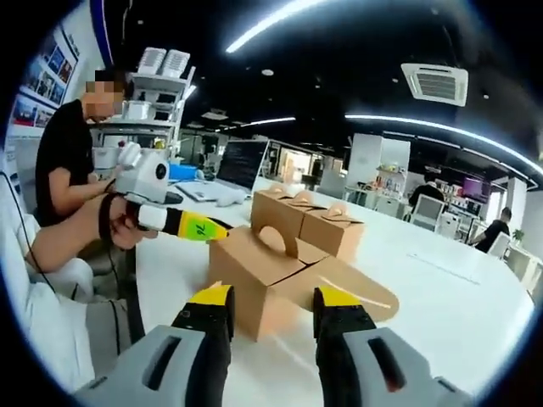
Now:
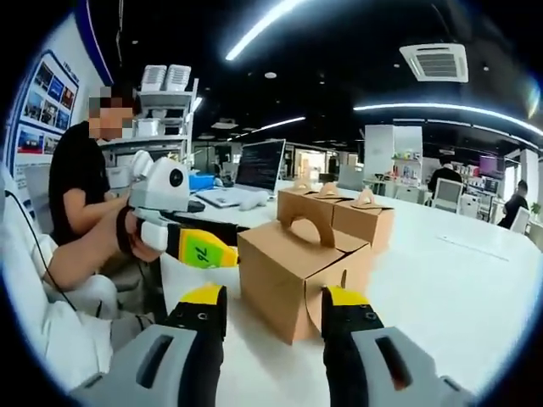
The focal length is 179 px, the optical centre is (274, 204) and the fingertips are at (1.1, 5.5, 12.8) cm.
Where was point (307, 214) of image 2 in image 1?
[276, 221]
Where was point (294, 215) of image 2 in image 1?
[265, 221]
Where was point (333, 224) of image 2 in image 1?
[301, 233]
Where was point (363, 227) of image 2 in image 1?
[329, 239]
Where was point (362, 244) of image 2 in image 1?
[323, 257]
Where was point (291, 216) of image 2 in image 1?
[261, 222]
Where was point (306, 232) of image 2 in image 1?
[273, 241]
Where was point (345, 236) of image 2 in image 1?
[310, 247]
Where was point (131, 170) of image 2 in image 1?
[122, 159]
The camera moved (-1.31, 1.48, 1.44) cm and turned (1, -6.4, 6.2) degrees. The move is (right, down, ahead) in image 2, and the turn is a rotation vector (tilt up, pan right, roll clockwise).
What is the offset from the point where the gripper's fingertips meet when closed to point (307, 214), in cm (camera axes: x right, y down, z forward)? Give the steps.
Same point in image 1: (276, 221)
Lens distortion: small
Corrected for the turn = (276, 221) rotated by (-1, 6.4, -6.2) degrees = (298, 223)
Disparity in x = 298 - 307 = -9 px, too small to triangulate
Depth by eye ~ 16.0 cm
Right of the camera = (x - centre x) * depth / focal length = (307 - 274) * 16.0 / 179 = 2.9 cm
Down from the camera = (y - centre y) * depth / focal length = (214 - 204) * 16.0 / 179 = 0.9 cm
Offset = (right, down, depth) - fingertips = (2.9, 0.9, 16.0) - (1.1, 5.5, 12.8) = (1.8, -4.6, 3.2) cm
Between the fingers? no
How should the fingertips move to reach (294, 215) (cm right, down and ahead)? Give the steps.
Same point in image 1: (265, 221)
Lens distortion: small
Corrected for the turn = (265, 221) rotated by (-1, 6.4, -6.2) degrees = (287, 224)
Disparity in y = 224 - 215 = 9 px, too small to triangulate
Depth by eye ~ 17.4 cm
Right of the camera = (x - centre x) * depth / focal length = (294 - 274) * 17.4 / 179 = 1.9 cm
Down from the camera = (y - centre y) * depth / focal length = (215 - 204) * 17.4 / 179 = 1.1 cm
Offset = (right, down, depth) - fingertips = (1.9, 1.1, 17.4) - (1.1, 5.5, 12.8) = (0.8, -4.4, 4.6) cm
Between the fingers? no
